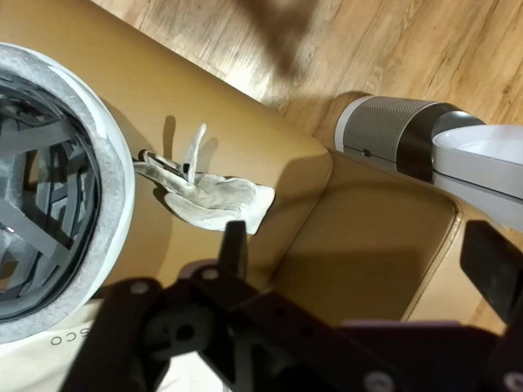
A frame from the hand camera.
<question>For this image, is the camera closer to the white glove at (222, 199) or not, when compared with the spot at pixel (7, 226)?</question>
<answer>No</answer>
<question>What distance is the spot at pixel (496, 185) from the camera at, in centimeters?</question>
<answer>About 63.3 cm from the camera.</answer>
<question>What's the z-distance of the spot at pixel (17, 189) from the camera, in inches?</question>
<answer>About 16.3 in from the camera.</answer>
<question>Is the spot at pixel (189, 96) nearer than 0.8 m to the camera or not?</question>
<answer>Yes</answer>
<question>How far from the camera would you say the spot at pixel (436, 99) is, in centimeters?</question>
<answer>Roughly 120.6 cm.</answer>
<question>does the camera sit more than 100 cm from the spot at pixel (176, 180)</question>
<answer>No</answer>
